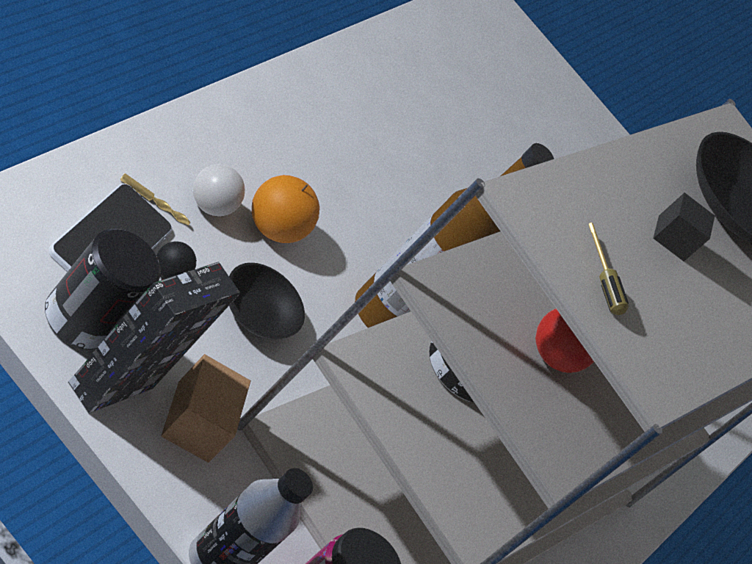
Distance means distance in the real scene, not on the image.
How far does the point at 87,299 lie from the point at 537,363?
43.5 cm

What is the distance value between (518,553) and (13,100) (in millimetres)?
1668

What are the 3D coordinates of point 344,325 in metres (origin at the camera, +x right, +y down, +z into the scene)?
(-0.030, 0.042, 1.861)

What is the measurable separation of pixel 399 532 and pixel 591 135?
855 mm

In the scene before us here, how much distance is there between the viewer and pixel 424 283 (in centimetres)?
182.0

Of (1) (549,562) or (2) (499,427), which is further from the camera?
(1) (549,562)

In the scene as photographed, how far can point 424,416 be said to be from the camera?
6.315 feet

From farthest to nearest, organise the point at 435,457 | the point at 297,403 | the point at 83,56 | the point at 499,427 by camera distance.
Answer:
the point at 83,56, the point at 297,403, the point at 435,457, the point at 499,427

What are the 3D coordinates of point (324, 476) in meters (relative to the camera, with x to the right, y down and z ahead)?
(-0.052, 0.199, 1.996)

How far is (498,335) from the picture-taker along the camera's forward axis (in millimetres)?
1838

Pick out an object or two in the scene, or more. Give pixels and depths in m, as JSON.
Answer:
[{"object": "block", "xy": [684, 227], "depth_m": 1.811}]

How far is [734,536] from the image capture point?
3884 mm

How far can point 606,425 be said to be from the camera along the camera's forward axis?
185.4cm

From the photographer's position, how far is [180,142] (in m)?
2.186

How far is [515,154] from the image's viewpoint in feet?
8.358

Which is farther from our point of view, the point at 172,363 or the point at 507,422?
the point at 172,363

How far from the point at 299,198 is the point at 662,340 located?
54.0cm

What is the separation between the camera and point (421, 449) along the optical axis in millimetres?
1895
